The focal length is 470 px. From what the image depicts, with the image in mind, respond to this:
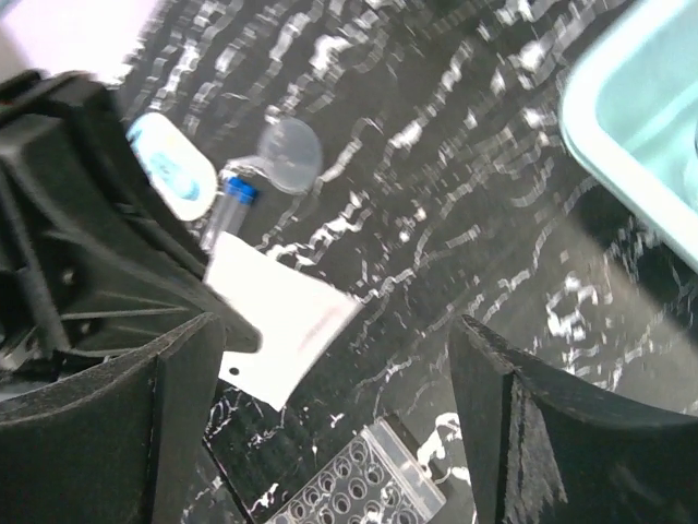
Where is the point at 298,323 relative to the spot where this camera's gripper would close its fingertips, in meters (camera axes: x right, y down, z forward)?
(-0.016, 0.006, 0.047)

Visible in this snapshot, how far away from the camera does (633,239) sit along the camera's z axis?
0.31 m

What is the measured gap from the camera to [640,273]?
0.30 m

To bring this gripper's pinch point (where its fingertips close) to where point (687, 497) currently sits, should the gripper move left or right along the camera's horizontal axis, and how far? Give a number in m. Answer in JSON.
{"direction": "right", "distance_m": 0.040}

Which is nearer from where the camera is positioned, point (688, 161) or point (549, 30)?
point (688, 161)

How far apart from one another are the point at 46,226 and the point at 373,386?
0.920ft

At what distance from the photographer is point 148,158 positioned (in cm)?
54.2

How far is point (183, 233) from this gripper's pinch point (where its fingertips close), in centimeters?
8.5

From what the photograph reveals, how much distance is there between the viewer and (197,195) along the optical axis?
19.66 inches

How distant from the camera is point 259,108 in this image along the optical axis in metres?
0.48

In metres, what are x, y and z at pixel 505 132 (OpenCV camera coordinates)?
(0.118, -0.098, 0.355)

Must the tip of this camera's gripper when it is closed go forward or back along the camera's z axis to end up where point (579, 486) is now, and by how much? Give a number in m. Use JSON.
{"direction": "back", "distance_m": 0.086}

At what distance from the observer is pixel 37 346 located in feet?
0.61

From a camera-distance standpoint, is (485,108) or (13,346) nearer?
(13,346)

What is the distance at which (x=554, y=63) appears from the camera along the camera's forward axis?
34.3 centimetres

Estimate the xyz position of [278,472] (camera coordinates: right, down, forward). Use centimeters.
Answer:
(-6.3, 18.7, 42.0)

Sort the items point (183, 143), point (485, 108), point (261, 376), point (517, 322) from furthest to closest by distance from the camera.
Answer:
point (183, 143) > point (485, 108) > point (517, 322) > point (261, 376)

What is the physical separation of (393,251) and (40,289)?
0.867ft

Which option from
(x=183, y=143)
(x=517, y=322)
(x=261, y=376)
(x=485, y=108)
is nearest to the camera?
(x=261, y=376)

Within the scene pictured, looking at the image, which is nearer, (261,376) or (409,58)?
(261,376)

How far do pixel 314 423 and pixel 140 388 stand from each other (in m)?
0.34

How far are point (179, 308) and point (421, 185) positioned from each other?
24.5cm

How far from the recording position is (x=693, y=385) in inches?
11.11

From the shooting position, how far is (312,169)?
436mm

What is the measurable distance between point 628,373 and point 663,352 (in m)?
0.03

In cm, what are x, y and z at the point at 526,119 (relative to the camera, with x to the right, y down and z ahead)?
(13.2, -10.6, 34.9)

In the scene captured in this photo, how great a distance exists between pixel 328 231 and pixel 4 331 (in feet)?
0.90
